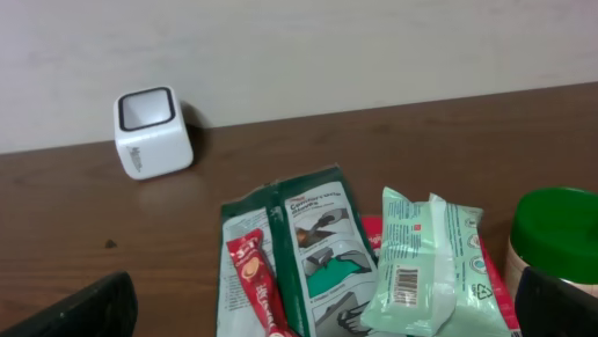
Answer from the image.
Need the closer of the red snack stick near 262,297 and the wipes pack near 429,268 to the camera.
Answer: the wipes pack
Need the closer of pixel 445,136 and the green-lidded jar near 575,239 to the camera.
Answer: the green-lidded jar near 575,239
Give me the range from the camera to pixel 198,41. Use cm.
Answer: around 55.4cm
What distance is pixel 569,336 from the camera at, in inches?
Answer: around 2.8in
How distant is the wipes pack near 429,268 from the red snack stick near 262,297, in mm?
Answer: around 121mm
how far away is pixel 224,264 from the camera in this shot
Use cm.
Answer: around 33.7cm
